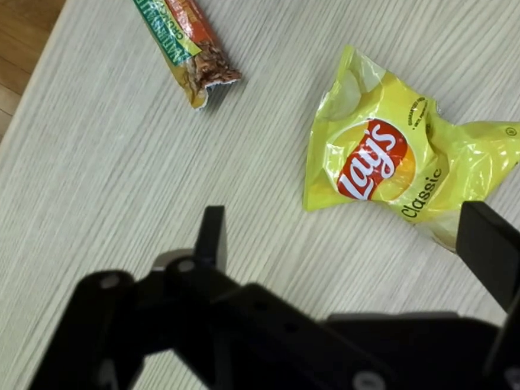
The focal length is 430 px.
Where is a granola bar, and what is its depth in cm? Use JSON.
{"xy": [174, 29], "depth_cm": 31.7}
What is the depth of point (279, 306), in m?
0.089
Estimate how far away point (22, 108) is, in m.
0.357
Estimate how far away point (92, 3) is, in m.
0.347
